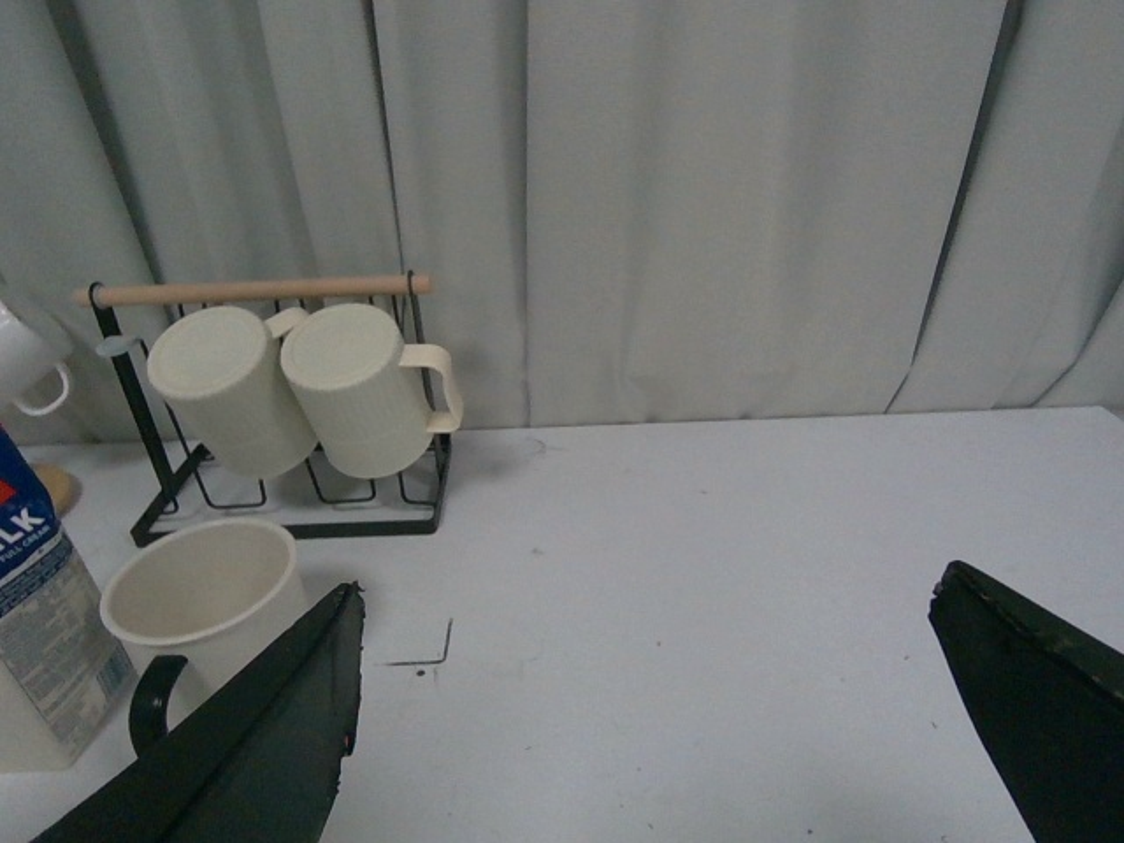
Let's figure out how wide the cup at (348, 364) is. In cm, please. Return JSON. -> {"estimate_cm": 9.4}
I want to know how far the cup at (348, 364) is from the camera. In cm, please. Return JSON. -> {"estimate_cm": 42.5}
